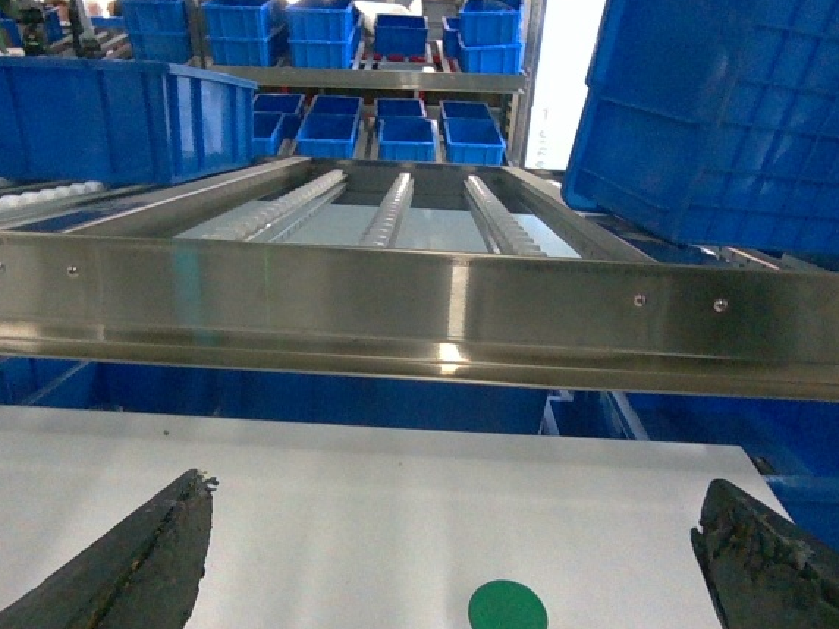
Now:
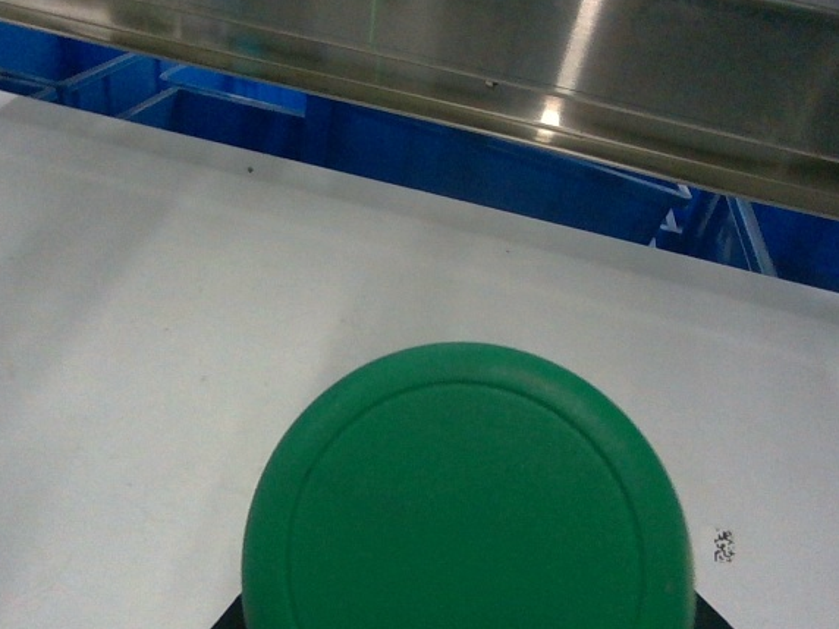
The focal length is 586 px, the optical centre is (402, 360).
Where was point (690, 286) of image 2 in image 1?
[560, 463]
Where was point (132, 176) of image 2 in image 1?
[55, 458]
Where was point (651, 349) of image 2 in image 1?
[537, 527]
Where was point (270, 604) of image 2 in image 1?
on the gripper
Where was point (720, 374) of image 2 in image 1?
[599, 537]
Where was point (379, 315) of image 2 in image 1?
[293, 547]
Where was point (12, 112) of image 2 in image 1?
out of view
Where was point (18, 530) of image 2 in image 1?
out of view
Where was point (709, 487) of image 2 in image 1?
out of view
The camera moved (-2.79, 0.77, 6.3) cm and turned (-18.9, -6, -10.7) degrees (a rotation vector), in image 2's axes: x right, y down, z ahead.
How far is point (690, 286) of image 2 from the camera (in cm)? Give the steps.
Same point in image 1: (560, 463)
Lens distortion: small
Without the rotation = (560, 463) rotated by (18.9, 6, 10.7) degrees = (621, 303)
Shift in x = 621 - 690 = -69 px
Pixels from centre = 621 - 402 = 219 px
Depth = (focal length · move right - pixels from centre · move ahead) / shift = (586 · (-2.79) - 219 · 6.3) / (-69) = (-1634.94 - 1379.7) / (-69) = -3014.64 / (-69) = 43.7 cm
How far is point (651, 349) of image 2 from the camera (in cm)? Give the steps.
Same point in image 1: (537, 527)
Lens distortion: small
Without the rotation = (537, 527) rotated by (18.9, 6, 10.7) degrees = (581, 359)
Shift in x = 581 - 651 = -70 px
Pixels from centre = 581 - 402 = 179 px
Depth = (focal length · move right - pixels from centre · move ahead) / shift = (586 · (-2.79) - 179 · 6.3) / (-70) = (-1634.94 - 1127.7) / (-70) = -2762.64 / (-70) = 39.5 cm
